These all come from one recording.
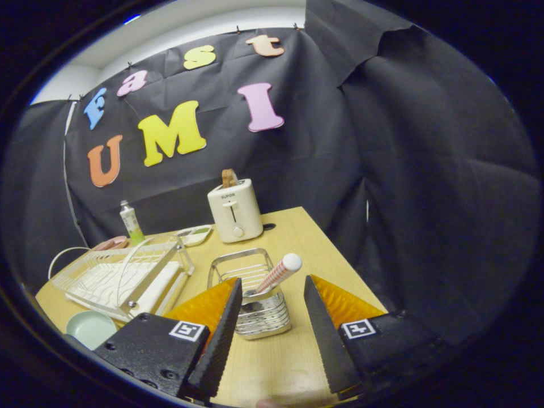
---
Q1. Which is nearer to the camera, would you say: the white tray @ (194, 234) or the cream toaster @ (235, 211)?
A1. The cream toaster.

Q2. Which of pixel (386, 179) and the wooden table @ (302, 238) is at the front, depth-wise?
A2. The wooden table @ (302, 238).

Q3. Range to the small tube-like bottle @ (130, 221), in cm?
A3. About 53.2 centimeters.

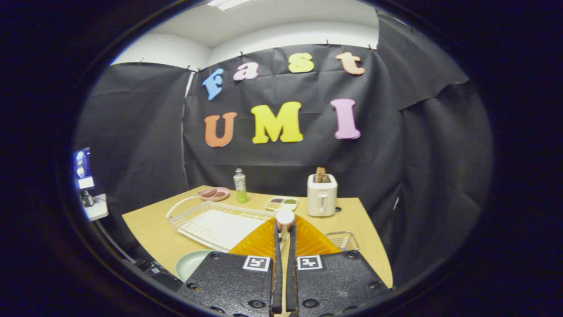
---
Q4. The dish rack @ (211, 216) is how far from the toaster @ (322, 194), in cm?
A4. About 49.8 centimeters.

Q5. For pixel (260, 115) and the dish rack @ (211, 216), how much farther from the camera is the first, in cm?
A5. About 37.7 centimeters.

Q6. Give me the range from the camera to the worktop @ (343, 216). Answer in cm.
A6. About 55.8 centimeters.

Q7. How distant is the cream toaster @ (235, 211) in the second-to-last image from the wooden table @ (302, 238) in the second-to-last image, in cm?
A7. About 19.1 centimeters.

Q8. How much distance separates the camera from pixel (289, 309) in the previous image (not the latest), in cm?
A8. About 22.0 centimeters.

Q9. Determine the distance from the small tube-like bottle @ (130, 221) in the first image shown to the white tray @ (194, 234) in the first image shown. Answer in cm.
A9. About 27.2 centimeters.

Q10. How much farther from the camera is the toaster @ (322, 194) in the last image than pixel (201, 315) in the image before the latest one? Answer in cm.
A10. 46.4 centimeters.

